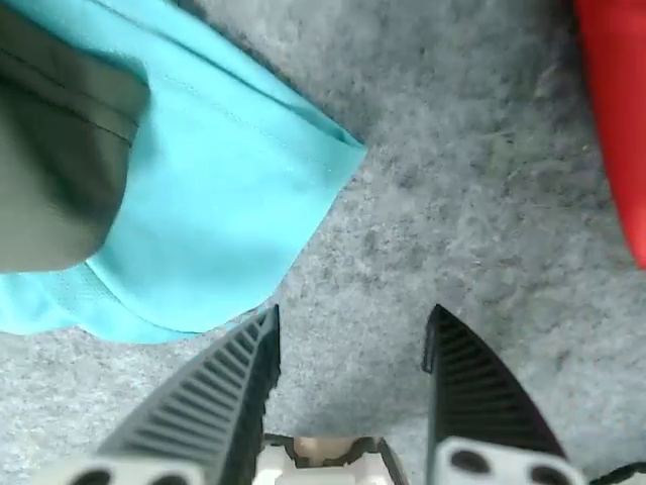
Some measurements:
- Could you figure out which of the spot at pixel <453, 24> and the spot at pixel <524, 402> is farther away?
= spot at pixel <453, 24>
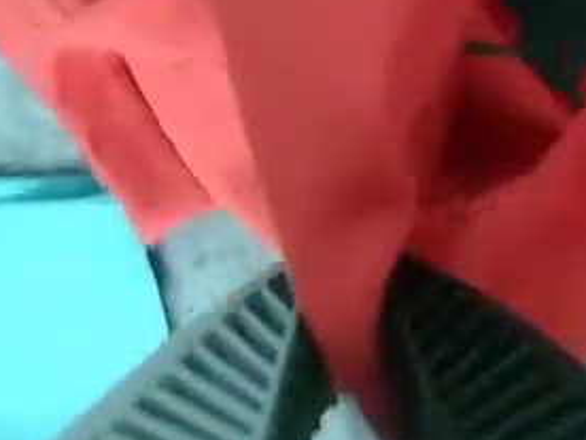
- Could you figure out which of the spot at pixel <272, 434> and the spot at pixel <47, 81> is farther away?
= spot at pixel <47, 81>
